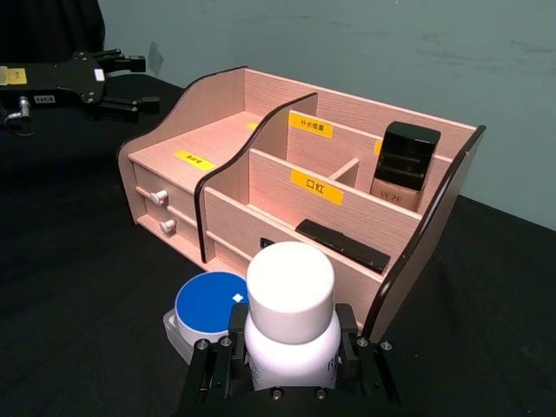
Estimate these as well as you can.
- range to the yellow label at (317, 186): 27.6 cm
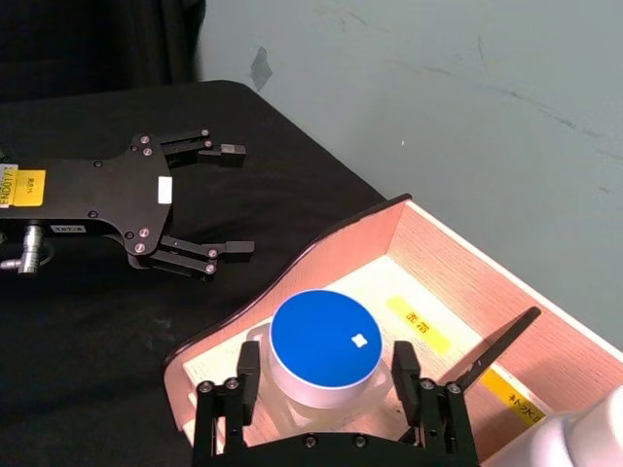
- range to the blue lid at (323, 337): 15.5 cm
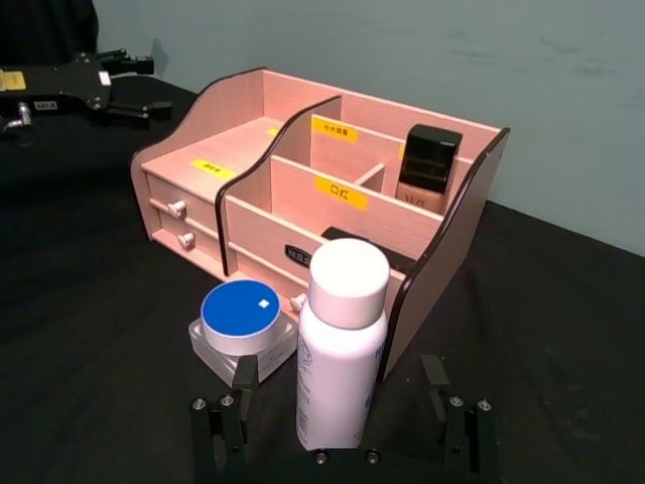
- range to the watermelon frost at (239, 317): 26.3 cm
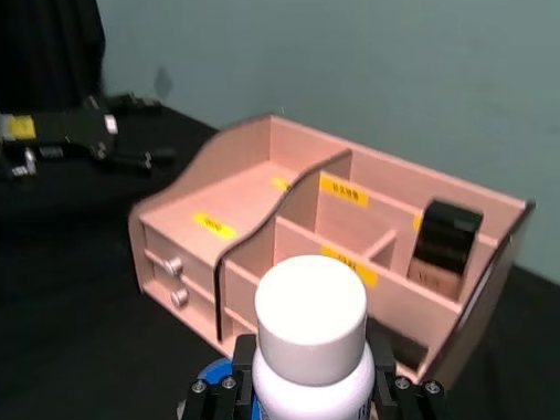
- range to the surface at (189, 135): 79.1 cm
